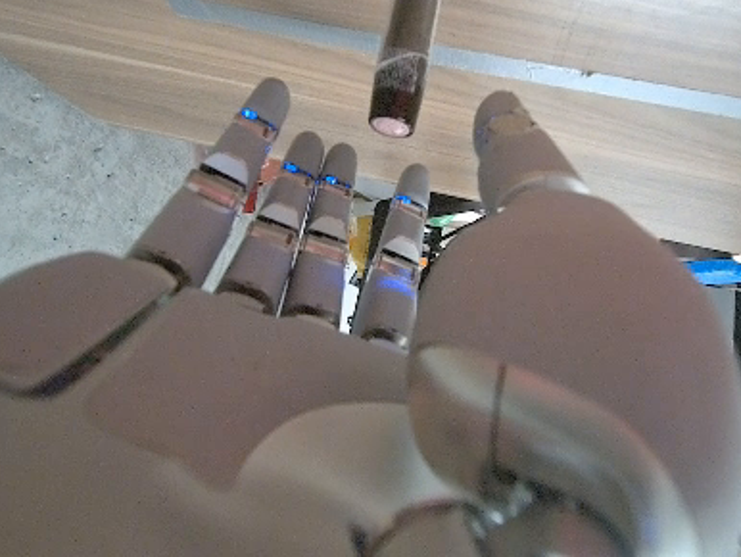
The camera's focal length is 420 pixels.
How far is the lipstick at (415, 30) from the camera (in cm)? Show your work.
True size: about 1.7 cm
Opposite edges: (388, 26), (433, 34)
Size in the image = sqrt((433 - 388)^2 + (34 - 26)^2) = 46 px
Depth = focal length * true size / size in the image = 420 * 1.7 / 46 = 15.5 cm
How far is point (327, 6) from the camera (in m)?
0.22
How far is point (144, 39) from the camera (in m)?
0.29
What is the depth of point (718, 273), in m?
0.78
